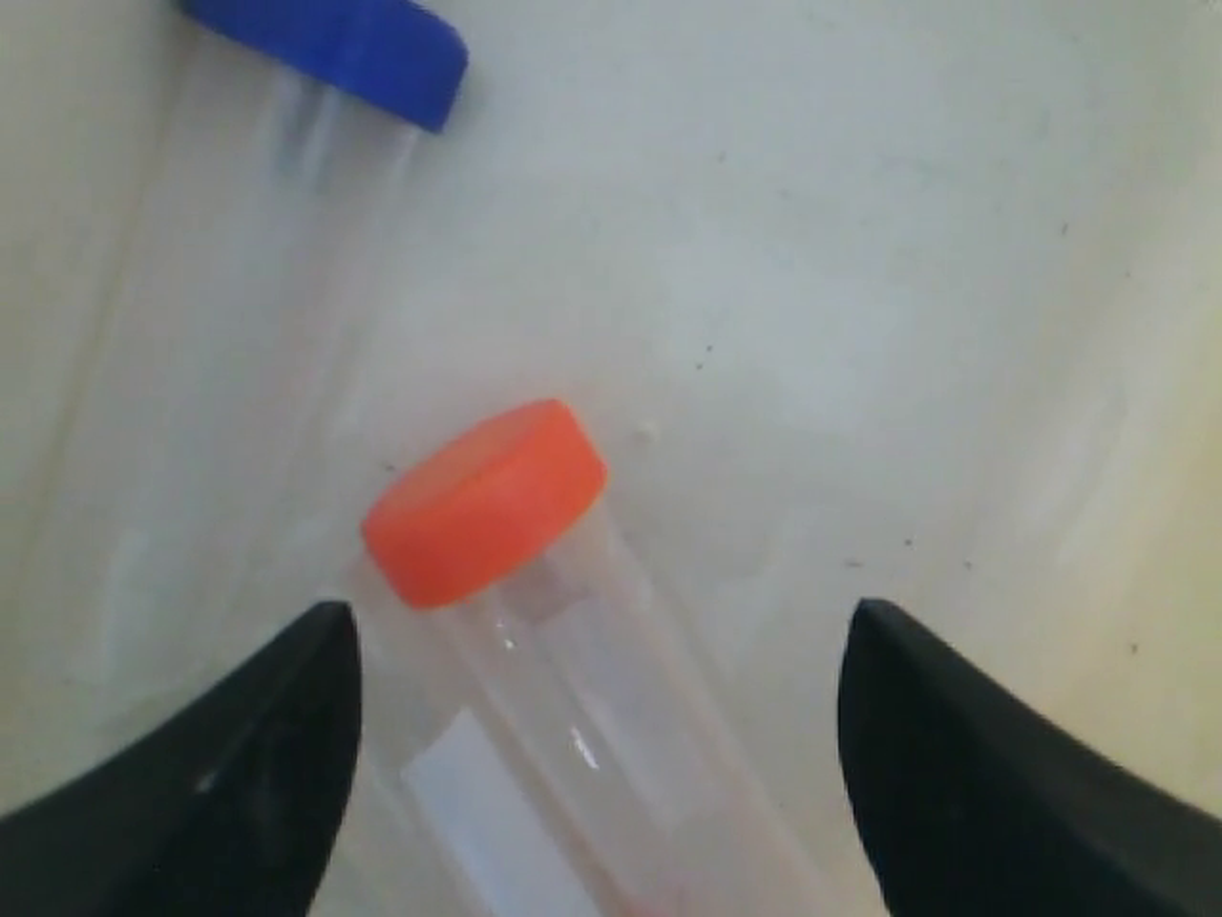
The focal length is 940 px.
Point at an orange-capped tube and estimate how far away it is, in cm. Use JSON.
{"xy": [569, 612], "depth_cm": 14.4}
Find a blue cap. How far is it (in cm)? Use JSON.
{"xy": [388, 52], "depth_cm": 11.7}
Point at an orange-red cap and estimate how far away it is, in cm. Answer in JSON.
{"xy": [485, 505], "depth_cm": 11.8}
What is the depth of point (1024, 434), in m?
0.144
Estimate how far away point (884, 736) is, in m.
0.103
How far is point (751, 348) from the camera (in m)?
0.139
